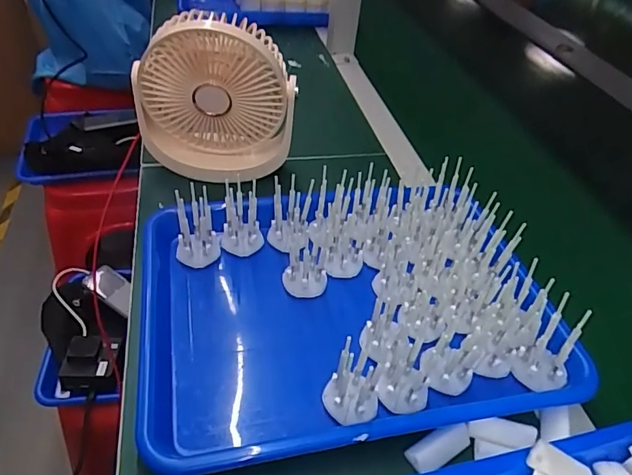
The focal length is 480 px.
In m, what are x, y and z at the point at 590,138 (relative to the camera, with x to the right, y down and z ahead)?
(0.864, -0.314, 1.533)

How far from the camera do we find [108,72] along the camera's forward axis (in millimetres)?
1080

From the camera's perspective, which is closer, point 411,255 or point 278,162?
point 411,255

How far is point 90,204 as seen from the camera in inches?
35.60

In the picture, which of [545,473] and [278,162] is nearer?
[545,473]

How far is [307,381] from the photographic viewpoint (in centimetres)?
36.1

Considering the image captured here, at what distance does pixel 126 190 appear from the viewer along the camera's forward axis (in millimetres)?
902

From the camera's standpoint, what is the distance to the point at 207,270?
17.04 inches

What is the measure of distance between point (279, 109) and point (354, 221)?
13.9 cm

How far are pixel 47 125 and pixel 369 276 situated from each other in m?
0.817

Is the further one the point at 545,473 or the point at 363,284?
the point at 363,284

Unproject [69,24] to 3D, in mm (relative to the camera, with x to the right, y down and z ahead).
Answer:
(-533, -460, 1012)

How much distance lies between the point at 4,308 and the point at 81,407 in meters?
0.912

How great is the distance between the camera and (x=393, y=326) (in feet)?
1.297

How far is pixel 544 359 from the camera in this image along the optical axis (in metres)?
0.375

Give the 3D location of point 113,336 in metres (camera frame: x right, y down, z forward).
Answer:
(-0.306, 0.150, 0.719)

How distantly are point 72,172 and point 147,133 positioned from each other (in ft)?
1.493

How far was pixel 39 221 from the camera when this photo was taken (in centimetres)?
143.0

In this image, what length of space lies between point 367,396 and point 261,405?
0.077m

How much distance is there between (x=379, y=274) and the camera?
0.433m

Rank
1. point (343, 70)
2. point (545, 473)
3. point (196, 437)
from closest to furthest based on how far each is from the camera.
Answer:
1. point (545, 473)
2. point (196, 437)
3. point (343, 70)

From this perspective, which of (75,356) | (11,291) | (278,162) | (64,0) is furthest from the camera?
(11,291)

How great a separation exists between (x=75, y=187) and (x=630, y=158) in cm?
140.4
